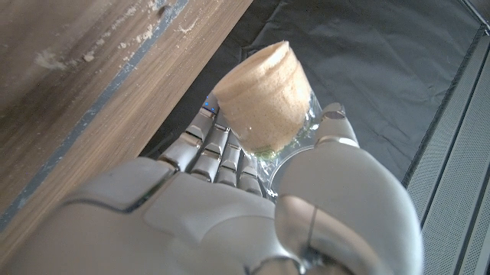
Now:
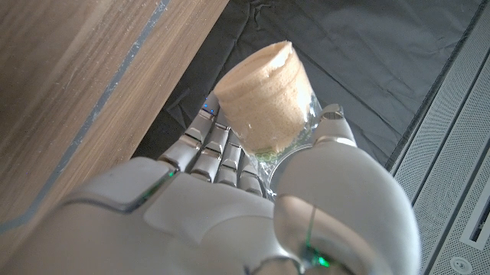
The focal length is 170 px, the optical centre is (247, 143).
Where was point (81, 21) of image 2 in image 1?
out of view
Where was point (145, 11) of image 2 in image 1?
[104, 76]
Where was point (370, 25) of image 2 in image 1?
[362, 72]
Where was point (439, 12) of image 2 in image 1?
[426, 62]
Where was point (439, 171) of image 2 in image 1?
[437, 213]
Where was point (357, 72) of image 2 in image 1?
[352, 118]
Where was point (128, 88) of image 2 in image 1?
[83, 155]
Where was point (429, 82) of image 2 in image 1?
[423, 129]
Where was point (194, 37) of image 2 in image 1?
[178, 84]
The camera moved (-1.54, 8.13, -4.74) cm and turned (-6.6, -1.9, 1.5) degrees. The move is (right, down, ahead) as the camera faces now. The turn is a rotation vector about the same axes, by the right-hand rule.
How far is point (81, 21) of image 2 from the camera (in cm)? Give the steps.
In image 1: out of view, so can't triangulate
Estimated depth ≈ 16.4 cm
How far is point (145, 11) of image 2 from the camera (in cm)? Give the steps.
In image 1: (104, 76)
Lens distortion: small, but non-square pixels can throw off triangulation
Estimated depth ≈ 23.2 cm
